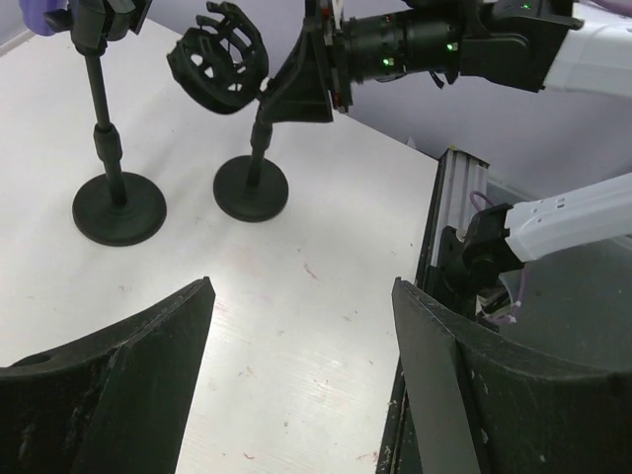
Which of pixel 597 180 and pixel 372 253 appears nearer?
pixel 372 253

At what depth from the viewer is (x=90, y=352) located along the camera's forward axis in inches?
3.16

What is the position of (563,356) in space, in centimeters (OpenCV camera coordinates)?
(38.2, 18.0, 59.8)

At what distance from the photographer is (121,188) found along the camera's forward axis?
18.42 inches

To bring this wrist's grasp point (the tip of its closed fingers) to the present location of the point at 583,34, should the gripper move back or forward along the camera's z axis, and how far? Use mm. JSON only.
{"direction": "forward", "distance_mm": 150}

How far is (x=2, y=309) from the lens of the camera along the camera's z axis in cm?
41.0

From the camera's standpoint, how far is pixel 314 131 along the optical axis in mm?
691

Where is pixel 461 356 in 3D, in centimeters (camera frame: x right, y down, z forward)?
(3.0, 2.4, 8.0)

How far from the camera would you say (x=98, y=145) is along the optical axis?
0.394m

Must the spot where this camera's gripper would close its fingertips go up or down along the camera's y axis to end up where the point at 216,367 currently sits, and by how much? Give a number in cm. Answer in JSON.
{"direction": "down", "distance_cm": 12.7}

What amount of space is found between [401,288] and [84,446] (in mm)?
103

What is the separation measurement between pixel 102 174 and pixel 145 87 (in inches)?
7.40

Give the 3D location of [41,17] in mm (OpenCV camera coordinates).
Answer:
(-215, -174, 298)

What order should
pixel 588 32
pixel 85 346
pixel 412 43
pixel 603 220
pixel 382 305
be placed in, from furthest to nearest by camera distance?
pixel 382 305 > pixel 603 220 > pixel 412 43 > pixel 588 32 > pixel 85 346

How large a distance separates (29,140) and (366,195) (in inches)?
19.49

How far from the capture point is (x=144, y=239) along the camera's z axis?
495mm

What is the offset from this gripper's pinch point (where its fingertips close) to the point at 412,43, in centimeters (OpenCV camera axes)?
(9.2, -19.9, 20.1)

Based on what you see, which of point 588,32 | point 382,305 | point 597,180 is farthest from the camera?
point 597,180

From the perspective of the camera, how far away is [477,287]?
21.90 inches

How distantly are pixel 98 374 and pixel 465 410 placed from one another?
0.239 ft

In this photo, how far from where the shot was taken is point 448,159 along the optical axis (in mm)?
767

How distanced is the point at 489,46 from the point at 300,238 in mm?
339

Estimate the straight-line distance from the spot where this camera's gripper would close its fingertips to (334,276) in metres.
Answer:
0.409

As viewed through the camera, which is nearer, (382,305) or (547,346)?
(382,305)

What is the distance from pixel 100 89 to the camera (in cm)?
34.2

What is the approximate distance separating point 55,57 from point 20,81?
7.2 centimetres

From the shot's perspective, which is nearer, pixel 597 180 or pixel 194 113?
pixel 194 113
